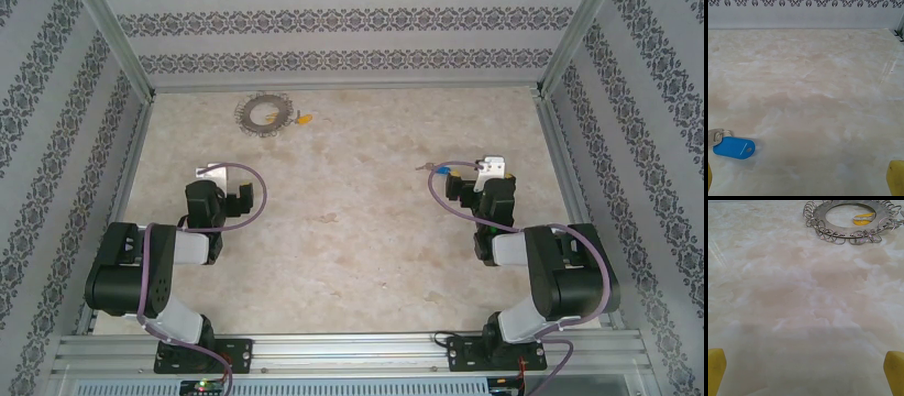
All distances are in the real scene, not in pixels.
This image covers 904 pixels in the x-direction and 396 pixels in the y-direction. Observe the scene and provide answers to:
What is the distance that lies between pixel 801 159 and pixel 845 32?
1.028 feet

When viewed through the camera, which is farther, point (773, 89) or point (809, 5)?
point (809, 5)

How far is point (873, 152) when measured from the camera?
194 millimetres

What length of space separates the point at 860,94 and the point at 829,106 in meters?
0.054

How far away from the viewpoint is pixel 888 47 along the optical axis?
0.363 m

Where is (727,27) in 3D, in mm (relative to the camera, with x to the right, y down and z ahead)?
(-185, -165, 414)

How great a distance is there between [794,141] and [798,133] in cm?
1.1

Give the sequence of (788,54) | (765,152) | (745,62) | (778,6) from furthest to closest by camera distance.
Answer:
(778,6), (788,54), (745,62), (765,152)

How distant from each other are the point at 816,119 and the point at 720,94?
138 mm

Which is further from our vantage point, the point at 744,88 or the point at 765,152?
the point at 744,88

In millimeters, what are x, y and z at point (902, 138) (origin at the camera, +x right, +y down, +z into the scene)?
(113, 47, 210)

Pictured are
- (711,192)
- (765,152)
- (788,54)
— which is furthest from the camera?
(788,54)

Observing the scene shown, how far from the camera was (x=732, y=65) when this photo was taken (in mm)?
292

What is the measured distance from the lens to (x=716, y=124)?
20.8 cm

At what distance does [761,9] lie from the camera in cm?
40.2

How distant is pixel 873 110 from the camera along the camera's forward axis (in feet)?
0.785

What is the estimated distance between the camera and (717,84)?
25.6cm

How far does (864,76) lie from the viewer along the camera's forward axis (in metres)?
0.291

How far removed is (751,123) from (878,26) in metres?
0.408

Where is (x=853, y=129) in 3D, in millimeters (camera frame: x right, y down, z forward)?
(56, 37, 215)

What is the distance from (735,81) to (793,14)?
0.794 feet

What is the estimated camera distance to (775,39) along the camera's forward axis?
362 mm

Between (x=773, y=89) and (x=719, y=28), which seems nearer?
(x=773, y=89)
